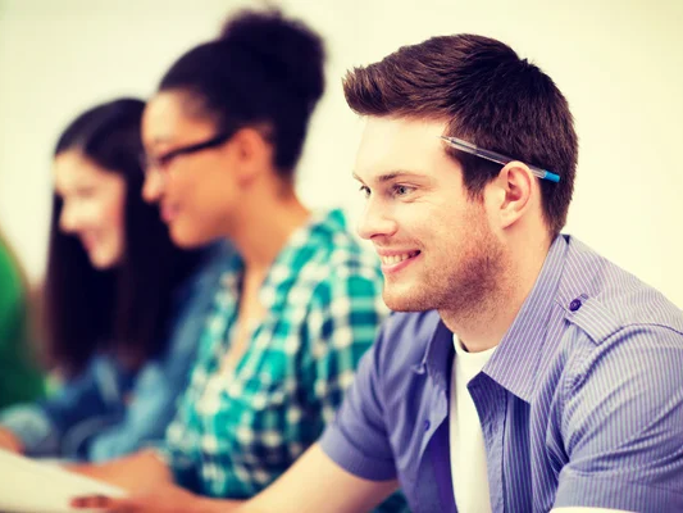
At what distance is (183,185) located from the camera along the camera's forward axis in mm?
1861

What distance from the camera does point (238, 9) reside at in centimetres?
198

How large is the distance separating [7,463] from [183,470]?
0.54 meters

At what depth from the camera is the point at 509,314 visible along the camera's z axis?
111 centimetres

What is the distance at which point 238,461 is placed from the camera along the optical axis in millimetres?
1670

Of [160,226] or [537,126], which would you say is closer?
[537,126]

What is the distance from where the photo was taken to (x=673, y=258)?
1452 millimetres

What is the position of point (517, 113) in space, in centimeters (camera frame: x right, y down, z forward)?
(22, -18, 107)

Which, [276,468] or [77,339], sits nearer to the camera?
[276,468]

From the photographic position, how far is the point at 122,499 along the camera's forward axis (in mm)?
1429

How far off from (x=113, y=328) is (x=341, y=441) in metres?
1.23

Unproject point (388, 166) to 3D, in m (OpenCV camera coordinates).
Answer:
(0.06, -0.11, 1.08)

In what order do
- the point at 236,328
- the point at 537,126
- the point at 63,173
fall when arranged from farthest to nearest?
the point at 63,173 > the point at 236,328 > the point at 537,126

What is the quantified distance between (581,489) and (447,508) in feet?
1.10

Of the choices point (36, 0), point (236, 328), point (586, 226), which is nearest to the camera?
point (586, 226)

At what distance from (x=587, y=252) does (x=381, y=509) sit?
709mm

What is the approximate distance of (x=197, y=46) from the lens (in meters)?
1.88

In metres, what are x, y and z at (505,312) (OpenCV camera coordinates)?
(0.21, 0.07, 1.11)

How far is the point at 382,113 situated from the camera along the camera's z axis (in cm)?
111

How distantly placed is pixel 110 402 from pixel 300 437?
36.4 inches

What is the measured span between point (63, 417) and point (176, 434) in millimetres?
611

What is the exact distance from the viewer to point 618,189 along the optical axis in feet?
4.85
